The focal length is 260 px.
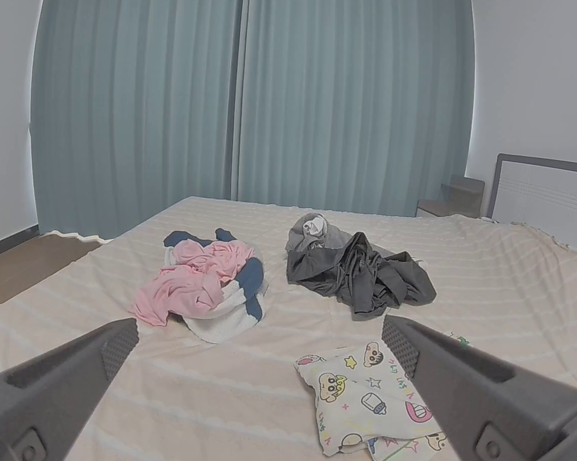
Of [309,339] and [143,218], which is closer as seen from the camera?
[309,339]

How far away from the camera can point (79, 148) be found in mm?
1402

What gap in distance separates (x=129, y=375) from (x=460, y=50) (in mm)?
2474

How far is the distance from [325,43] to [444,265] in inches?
56.15

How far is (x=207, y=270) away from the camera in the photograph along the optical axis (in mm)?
505

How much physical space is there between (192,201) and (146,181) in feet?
1.437

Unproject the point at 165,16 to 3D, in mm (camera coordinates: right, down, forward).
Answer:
(-753, -1341, 1193)

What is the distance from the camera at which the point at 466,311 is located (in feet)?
2.009

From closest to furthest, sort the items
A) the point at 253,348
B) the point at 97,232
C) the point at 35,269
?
the point at 253,348, the point at 35,269, the point at 97,232

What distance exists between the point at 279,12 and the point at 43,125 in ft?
6.075

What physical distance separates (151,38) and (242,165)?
1040 mm

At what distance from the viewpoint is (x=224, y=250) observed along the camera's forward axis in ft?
1.839

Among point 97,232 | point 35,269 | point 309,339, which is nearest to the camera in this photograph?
point 309,339

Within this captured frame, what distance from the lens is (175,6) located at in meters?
1.178

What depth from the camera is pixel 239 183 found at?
5.306 ft

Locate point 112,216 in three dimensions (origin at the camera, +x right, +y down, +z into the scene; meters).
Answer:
(-1.236, -0.068, 1.592)

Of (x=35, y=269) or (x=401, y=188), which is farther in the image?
(x=401, y=188)

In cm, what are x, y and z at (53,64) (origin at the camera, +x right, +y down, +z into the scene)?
(-164.7, -113.6, 115.6)

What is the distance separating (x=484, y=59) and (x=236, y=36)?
1774 mm

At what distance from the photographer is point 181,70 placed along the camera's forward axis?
1.338m

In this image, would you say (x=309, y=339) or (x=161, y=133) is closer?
(x=309, y=339)

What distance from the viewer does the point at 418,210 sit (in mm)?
1908

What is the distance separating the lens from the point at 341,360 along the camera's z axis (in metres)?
0.386
